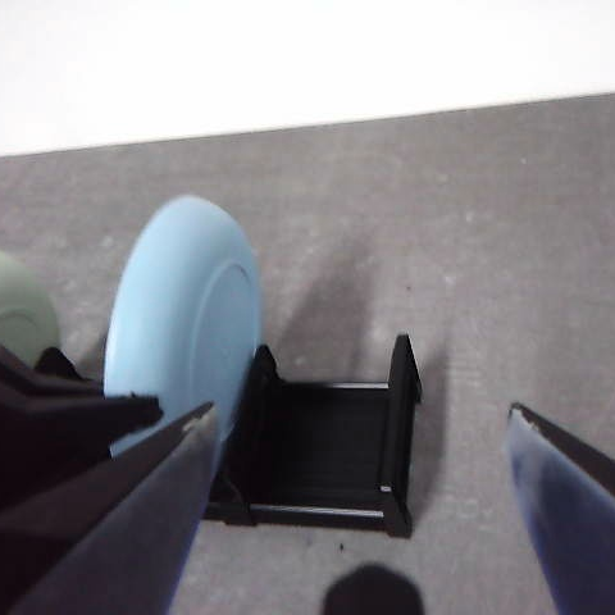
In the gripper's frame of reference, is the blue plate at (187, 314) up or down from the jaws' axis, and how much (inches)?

down by 1.8 inches

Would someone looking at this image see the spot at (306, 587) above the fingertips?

no

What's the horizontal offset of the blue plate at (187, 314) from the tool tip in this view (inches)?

left by 3.7 inches

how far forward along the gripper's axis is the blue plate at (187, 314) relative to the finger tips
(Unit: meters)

0.176 meters

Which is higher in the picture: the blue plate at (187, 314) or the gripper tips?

the blue plate at (187, 314)

